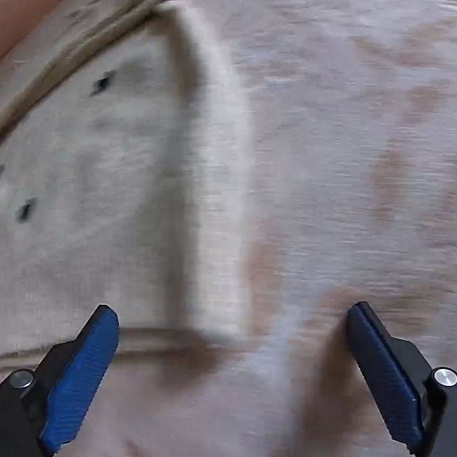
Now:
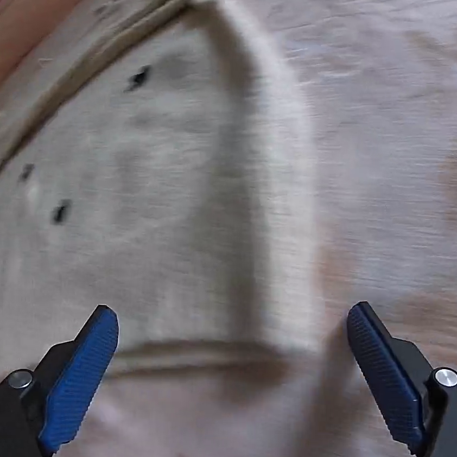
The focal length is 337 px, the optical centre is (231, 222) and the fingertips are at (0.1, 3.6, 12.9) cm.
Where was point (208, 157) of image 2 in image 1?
[156, 158]
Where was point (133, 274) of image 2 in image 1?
[87, 268]
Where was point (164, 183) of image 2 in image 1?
[116, 183]
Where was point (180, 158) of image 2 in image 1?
[132, 160]
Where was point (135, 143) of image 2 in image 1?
[95, 145]
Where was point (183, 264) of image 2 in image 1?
[128, 258]
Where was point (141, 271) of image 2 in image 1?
[94, 265]
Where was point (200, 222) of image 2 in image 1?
[146, 220]
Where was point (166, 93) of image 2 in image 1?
[125, 98]
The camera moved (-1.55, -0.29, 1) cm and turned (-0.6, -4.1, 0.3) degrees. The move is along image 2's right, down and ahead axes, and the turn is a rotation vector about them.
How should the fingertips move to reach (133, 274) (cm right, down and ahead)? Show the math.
Match in image 1: (87, 268)
Lens distortion: too large to triangulate
Depth by eye ~ 15.5 cm
Right of the camera ~ -4.7 cm
Down from the camera ~ 2.5 cm
From the fingertips = (right, down, depth) - fingertips = (-4.7, 2.5, 15.5) - (0.1, 3.6, 12.9) = (-4.8, -1.1, 2.6) cm
Would the fingertips close on that exact spot? no
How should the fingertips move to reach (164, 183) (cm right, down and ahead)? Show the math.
Match in image 1: (116, 183)
Lens distortion: too large to triangulate
Depth by eye ~ 16.8 cm
Right of the camera = (x - centre x) * depth / focal length = (164 - 231) * 16.8 / 337 = -3.3 cm
Down from the camera = (y - centre y) * depth / focal length = (183 - 222) * 16.8 / 337 = -1.9 cm
From the fingertips = (right, down, depth) - fingertips = (-3.3, -1.9, 16.8) - (0.1, 3.6, 12.9) = (-3.4, -5.5, 3.9) cm
Would the fingertips close on that exact spot? no
